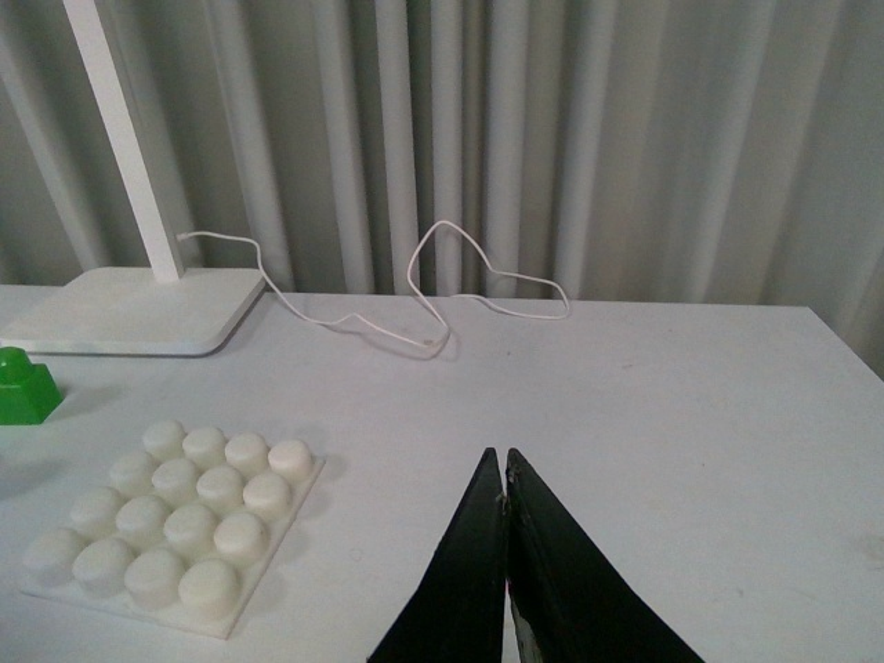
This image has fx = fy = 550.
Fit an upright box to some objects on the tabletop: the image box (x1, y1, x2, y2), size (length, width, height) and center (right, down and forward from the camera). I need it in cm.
1. white egg tray: [21, 421, 325, 640]; [12.5, 11.7, 2.4]; [-15.5, 11.0, 32.7] cm

